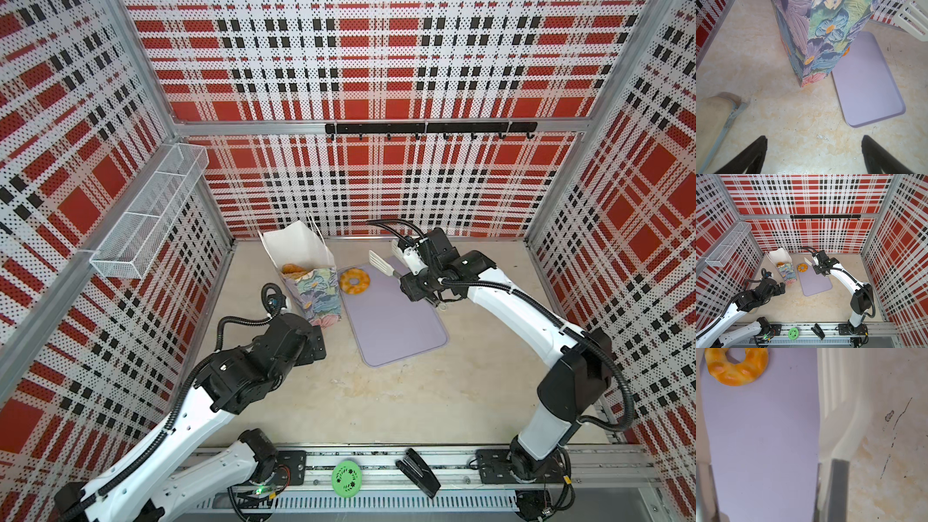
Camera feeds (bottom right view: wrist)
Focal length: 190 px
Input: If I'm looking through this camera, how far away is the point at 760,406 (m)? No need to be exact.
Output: 0.30 m
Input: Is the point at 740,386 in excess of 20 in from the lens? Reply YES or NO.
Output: NO
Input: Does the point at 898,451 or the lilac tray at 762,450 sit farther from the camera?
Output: the point at 898,451
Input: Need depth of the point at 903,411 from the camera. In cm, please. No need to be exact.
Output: 37 cm
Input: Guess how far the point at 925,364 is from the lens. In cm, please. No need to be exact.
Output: 39 cm
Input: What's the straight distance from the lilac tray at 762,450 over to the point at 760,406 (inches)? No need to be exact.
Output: 3 in
